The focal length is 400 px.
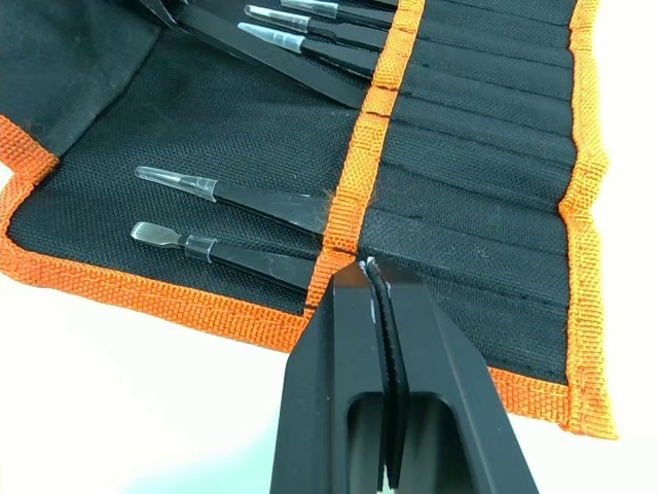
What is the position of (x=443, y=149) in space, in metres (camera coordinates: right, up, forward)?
(0.031, 0.026, 0.113)

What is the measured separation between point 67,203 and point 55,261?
17 millimetres

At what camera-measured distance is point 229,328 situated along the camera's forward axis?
9.6 centimetres

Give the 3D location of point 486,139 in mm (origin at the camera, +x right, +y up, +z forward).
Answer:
(44, 29, 114)

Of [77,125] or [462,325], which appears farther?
[77,125]

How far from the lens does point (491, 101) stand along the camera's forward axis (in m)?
0.123

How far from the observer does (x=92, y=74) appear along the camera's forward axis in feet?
0.404

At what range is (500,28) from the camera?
0.135m

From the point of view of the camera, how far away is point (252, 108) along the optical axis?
0.124 meters

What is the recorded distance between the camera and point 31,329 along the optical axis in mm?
97

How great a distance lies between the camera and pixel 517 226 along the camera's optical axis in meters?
0.107

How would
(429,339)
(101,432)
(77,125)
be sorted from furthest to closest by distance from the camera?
(77,125)
(101,432)
(429,339)

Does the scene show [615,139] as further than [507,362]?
Yes

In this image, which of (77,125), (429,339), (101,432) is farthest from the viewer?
(77,125)

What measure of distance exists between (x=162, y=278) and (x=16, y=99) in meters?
0.068

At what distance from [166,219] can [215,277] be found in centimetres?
2.1

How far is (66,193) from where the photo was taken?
0.355ft

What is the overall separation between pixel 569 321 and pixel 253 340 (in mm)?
73

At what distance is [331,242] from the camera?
0.101 meters

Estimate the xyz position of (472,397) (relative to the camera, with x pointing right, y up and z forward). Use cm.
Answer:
(2.1, -2.2, 6.0)

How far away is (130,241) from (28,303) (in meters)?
0.028

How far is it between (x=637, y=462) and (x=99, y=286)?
0.412ft
